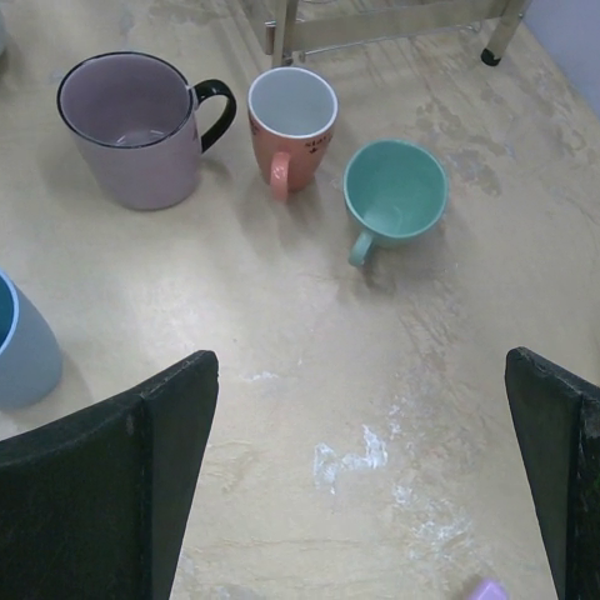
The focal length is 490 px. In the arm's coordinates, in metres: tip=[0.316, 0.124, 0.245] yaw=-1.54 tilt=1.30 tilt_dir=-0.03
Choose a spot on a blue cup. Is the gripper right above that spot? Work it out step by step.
Blue cup: pixel (8, 349)
Where the gripper would land: (301, 451)
Offset right in the image ≈ -0.163 m
Offset up in the image ≈ 0.036 m
Image right, in the arm's axes = (cos(yaw), sin(yaw)) = (cos(-1.54), sin(-1.54)) = (0.031, -1.000)
Image up, in the arm's axes = (-sin(yaw), cos(yaw)) = (1.000, 0.031)
Move = offset right * image right + offset up * image up = -0.163 * (0.031, -1.000) + 0.036 * (1.000, 0.031) = (0.031, 0.164) m
Target = tip + move = (0.316, 0.124) + (0.031, 0.164) = (0.347, 0.288) m
Distance to move = sqrt(0.031^2 + 0.164^2) = 0.167 m
Lined up (within 0.02 m)? 0.167 >= 0.02, so no
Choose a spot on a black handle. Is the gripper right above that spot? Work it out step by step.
Black handle: pixel (210, 88)
Where the gripper would land: (301, 451)
Offset right in the image ≈ -0.087 m
Offset up in the image ≈ 0.255 m
Image right, in the arm's axes = (cos(yaw), sin(yaw)) = (cos(-1.54), sin(-1.54)) = (0.031, -1.000)
Image up, in the arm's axes = (-sin(yaw), cos(yaw)) = (1.000, 0.031)
Move = offset right * image right + offset up * image up = -0.087 * (0.031, -1.000) + 0.255 * (1.000, 0.031) = (0.252, 0.095) m
Target = tip + move = (0.316, 0.124) + (0.252, 0.095) = (0.568, 0.219) m
Distance to move = sqrt(0.252^2 + 0.095^2) = 0.269 m
Lined up (within 0.02 m)? 0.269 >= 0.02, so no
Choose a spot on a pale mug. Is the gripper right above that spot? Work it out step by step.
Pale mug: pixel (294, 105)
Where the gripper would land: (301, 451)
Offset right in the image ≈ -0.023 m
Offset up in the image ≈ 0.261 m
Image right, in the arm's axes = (cos(yaw), sin(yaw)) = (cos(-1.54), sin(-1.54)) = (0.031, -1.000)
Image up, in the arm's axes = (-sin(yaw), cos(yaw)) = (1.000, 0.031)
Move = offset right * image right + offset up * image up = -0.023 * (0.031, -1.000) + 0.261 * (1.000, 0.031) = (0.260, 0.031) m
Target = tip + move = (0.316, 0.124) + (0.260, 0.031) = (0.576, 0.155) m
Distance to move = sqrt(0.260^2 + 0.031^2) = 0.262 m
Lined up (within 0.02 m)? 0.262 >= 0.02, so no
